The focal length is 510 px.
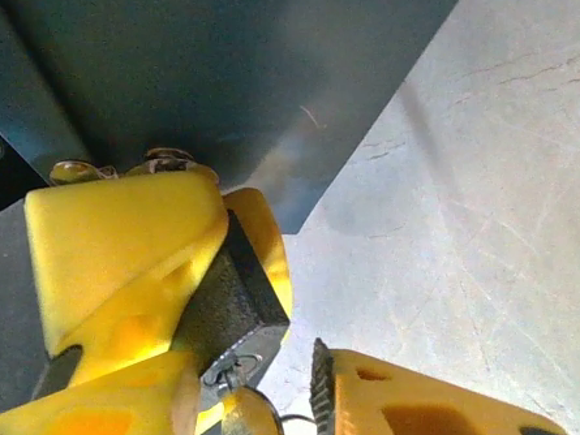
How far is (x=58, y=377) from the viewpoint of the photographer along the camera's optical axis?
82mm

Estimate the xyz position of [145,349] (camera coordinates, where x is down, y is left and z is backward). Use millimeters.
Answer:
(24, 26, -92)

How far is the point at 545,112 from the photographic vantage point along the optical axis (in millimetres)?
125

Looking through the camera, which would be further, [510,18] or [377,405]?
[510,18]

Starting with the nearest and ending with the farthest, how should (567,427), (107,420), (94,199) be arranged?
1. (107,420)
2. (94,199)
3. (567,427)

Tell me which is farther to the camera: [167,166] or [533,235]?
[533,235]

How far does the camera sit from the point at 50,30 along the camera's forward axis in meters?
0.064

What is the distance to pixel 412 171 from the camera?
163 mm

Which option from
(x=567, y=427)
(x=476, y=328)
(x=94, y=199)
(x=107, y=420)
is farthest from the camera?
(x=476, y=328)

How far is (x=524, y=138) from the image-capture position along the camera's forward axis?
130mm

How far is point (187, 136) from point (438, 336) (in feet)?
0.320

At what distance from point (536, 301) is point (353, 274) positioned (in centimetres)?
7.0

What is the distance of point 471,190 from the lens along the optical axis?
0.472 ft

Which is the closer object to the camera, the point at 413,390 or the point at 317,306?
the point at 413,390

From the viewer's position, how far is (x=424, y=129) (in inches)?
6.26

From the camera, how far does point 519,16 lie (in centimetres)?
13.1

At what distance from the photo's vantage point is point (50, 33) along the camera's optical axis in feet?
0.212

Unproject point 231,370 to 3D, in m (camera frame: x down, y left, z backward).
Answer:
(0.028, 0.011, -0.096)

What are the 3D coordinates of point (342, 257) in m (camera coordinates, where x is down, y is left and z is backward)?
(0.015, -0.019, -0.195)

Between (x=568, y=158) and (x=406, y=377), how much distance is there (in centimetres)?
7.2

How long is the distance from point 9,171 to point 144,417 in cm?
12.0
